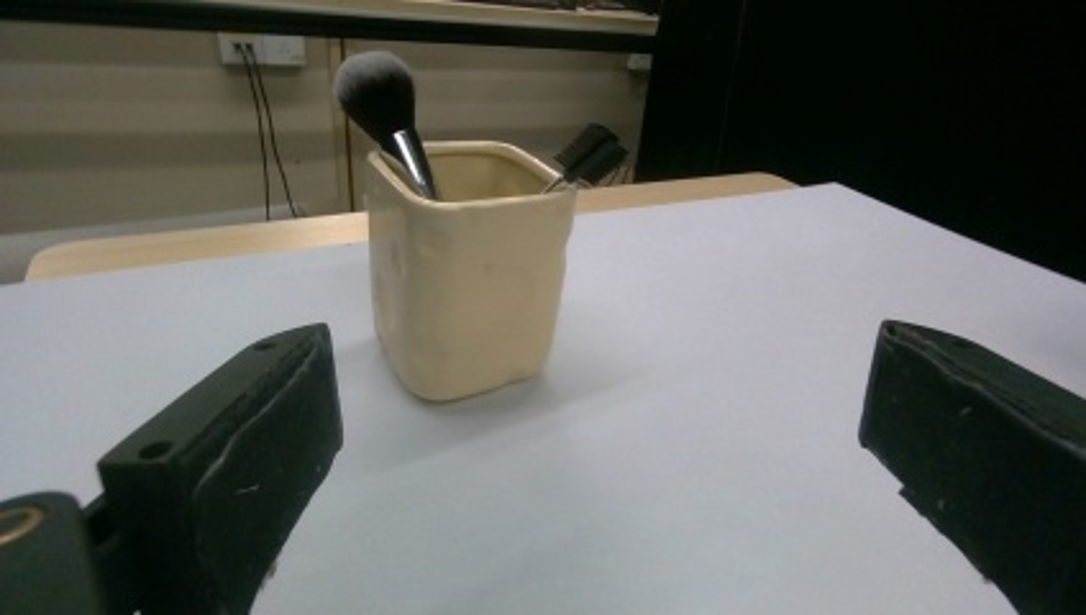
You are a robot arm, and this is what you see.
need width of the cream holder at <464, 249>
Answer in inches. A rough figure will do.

Just about 4in.

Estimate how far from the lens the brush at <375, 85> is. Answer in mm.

It's about 242mm away.

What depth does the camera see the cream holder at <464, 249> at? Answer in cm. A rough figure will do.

Close to 23cm.

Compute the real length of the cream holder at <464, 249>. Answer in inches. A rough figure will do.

5in end to end.

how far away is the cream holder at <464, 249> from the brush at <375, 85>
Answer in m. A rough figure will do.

Close to 0.09m.

